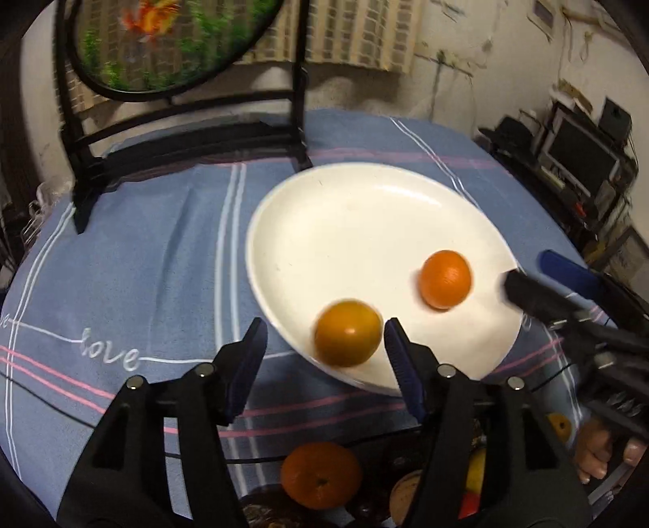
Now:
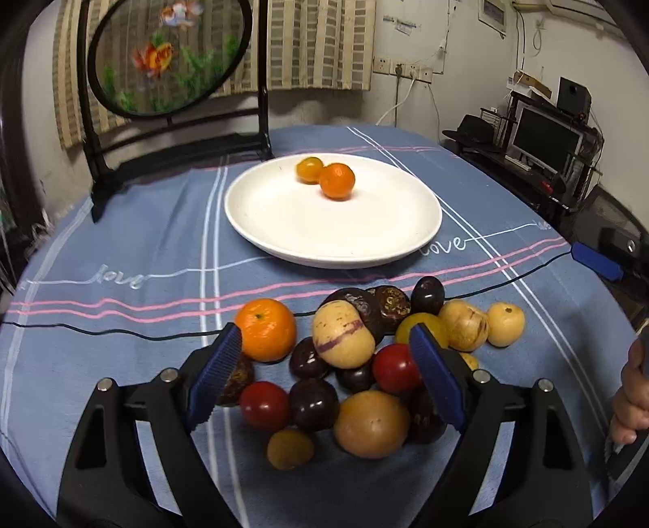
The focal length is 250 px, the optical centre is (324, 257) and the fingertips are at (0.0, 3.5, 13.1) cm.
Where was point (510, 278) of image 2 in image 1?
[561, 367]
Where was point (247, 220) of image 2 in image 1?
[279, 281]
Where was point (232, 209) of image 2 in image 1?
[258, 261]
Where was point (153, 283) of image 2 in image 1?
[151, 369]
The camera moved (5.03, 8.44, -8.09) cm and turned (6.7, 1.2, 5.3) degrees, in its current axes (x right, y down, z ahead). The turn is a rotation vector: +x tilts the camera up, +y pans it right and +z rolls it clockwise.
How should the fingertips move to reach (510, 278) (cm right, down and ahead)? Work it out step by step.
Same point in image 1: (561, 367)
Lens distortion: too large to triangulate
Estimated depth: about 22.2 cm
Right of the camera: about 20.8 cm
Down from the camera: about 2.4 cm
From the fingertips = (right, down, depth) - fingertips = (20.8, 2.4, 22.2) - (0.0, 3.5, 13.1) = (20.8, -1.1, 9.1) cm
Would the fingertips close on that exact spot? no
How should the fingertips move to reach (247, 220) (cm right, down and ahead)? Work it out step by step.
Same point in image 1: (279, 281)
Lens distortion: small
Corrected for the turn = (279, 281) rotated by (-6.7, -1.2, -5.3) degrees = (276, 316)
Shift in y = 316 - 220 = 96 px
Pixels from centre = 316 - 257 = 59 px
Depth = (focal length * move down - pixels from centre * move ahead) / shift = (250 * 8.44 - 59 * (-8.09)) / 96 = (2110 - (-477.31)) / 96 = 2587.31 / 96 = 27.0 cm
Right of the camera: about -8.6 cm
Down from the camera: about -4.1 cm
From the fingertips = (right, down, depth) - fingertips = (-8.6, -4.1, 27.0) - (0.0, 3.5, 13.1) = (-8.6, -7.6, 13.9) cm
Would the fingertips close on that exact spot? no
